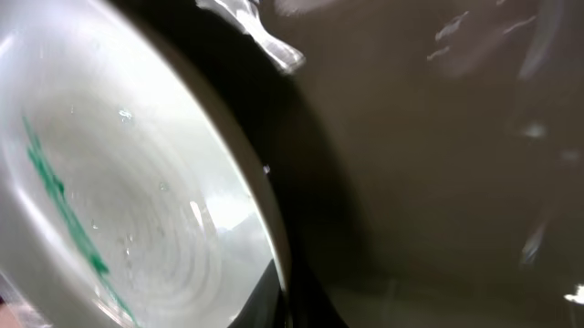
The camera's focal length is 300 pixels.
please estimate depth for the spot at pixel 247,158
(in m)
0.086 metres from the camera.
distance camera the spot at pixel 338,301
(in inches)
I'd estimate 3.8 inches.
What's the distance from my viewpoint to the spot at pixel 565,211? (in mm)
Roughly 61 millimetres from the viewpoint.
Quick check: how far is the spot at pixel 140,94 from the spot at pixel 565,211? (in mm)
They're about 114 millimetres apart.
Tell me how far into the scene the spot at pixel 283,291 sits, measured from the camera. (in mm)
The camera is 73 millimetres from the spot at pixel 283,291.
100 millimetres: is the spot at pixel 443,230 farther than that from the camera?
No
